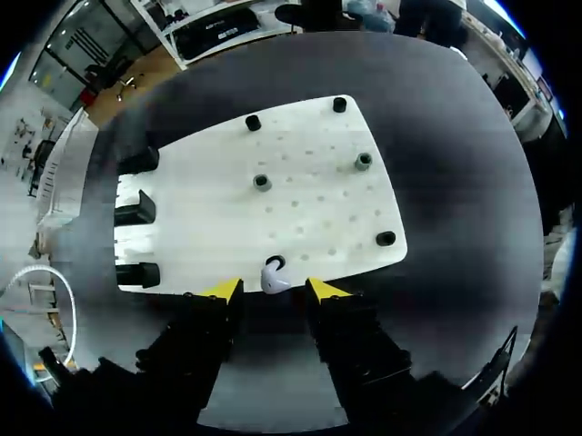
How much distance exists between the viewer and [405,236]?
12.9 cm

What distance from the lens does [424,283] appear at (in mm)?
117

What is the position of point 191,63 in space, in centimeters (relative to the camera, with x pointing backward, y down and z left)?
(-128.4, -142.8, 85.2)

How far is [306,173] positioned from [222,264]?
0.10 meters

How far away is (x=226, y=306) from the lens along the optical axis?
0.08m

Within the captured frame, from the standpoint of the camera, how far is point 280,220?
0.465 ft

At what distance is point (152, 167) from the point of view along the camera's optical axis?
6.68 inches

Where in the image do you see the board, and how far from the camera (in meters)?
[300,209], 0.141 meters

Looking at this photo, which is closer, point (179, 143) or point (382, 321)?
point (382, 321)

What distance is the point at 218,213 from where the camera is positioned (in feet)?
0.50

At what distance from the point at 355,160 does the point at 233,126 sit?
115 mm

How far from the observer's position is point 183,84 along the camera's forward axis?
0.22 metres

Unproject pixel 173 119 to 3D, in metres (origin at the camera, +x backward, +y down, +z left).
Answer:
(-0.201, -0.120, 0.139)

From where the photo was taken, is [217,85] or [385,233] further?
[217,85]

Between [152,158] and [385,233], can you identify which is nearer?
[385,233]

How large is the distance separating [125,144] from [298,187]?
0.28 m

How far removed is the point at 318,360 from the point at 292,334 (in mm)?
34

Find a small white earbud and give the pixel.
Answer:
(274, 279)

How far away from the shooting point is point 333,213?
0.14 metres
